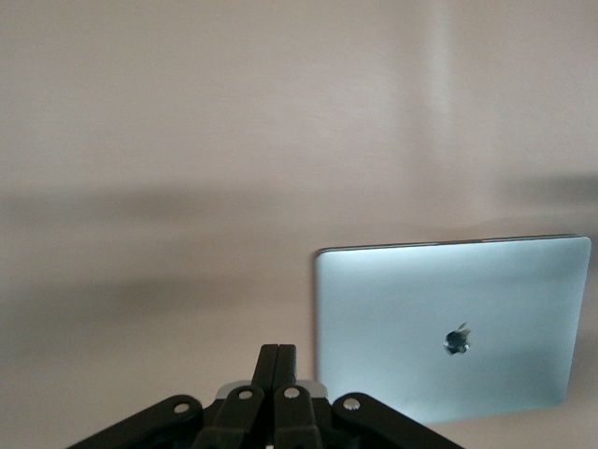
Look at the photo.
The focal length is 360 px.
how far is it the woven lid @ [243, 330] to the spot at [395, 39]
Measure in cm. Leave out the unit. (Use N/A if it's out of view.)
N/A
Does this frame include the lid? (Y/N)
Y
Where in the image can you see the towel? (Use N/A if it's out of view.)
N/A
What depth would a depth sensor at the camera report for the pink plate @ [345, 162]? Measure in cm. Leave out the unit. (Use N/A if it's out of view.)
N/A
